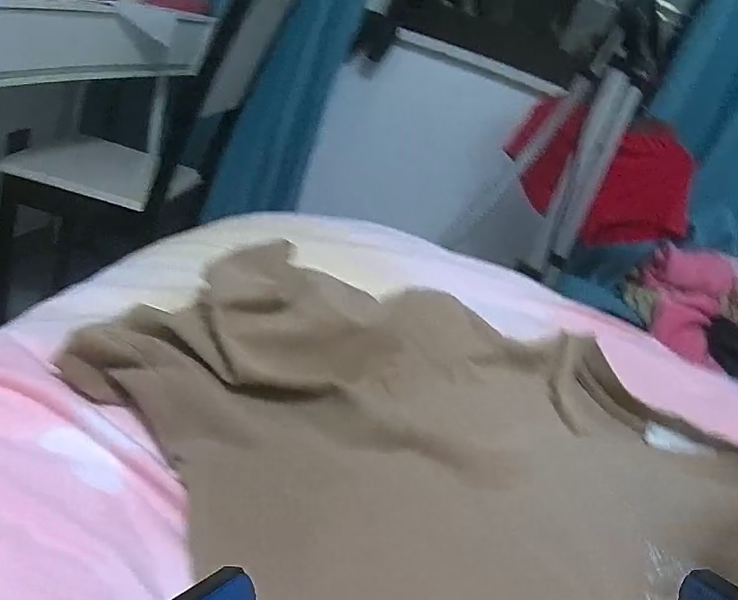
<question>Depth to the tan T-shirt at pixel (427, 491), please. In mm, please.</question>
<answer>315 millimetres</answer>
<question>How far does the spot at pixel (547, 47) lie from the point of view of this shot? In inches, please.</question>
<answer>64.1 inches</answer>
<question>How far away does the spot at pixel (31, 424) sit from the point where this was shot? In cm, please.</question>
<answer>28.9 centimetres</answer>
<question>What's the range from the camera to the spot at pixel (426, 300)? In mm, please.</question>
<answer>423 millimetres</answer>
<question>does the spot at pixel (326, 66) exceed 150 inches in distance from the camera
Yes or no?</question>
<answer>No</answer>
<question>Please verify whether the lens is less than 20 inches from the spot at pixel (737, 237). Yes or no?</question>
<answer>No</answer>
